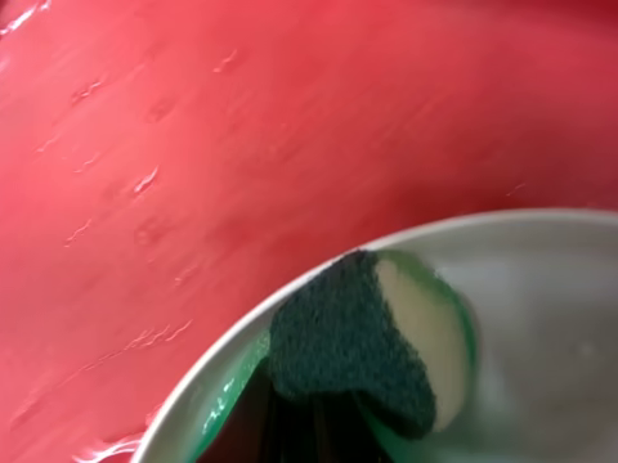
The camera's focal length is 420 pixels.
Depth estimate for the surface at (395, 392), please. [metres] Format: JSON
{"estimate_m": 0.090}
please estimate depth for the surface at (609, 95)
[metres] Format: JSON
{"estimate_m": 0.098}
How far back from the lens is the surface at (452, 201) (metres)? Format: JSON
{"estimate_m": 0.101}
